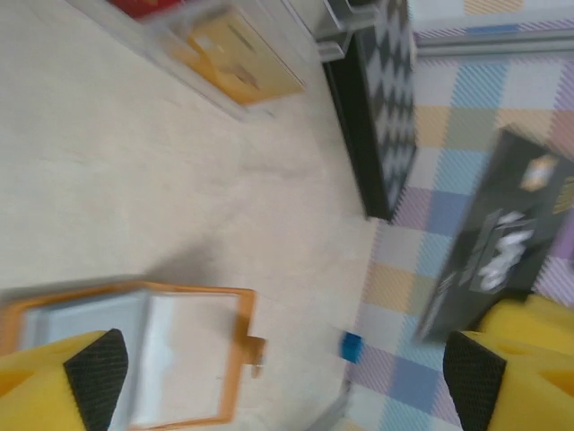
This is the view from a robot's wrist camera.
**What's the z-distance of pixel x=209, y=247 from the camera, in millimetres?**
About 280 millimetres from the camera.

**how far away is pixel x=191, y=136 from the camera in this shot
[millimetres]**
It's roughly 242 millimetres from the lens.

**Tell me the distance between pixel x=387, y=268 and pixel x=209, y=247. [millimetres]**
I get 558 millimetres.

**For this image, determine the depth of pixel x=217, y=256. [millimetres]**
Estimated at 291 millimetres.

**Camera-to-pixel x=439, y=388 range, in millimetres?**
Looks like 683 millimetres.

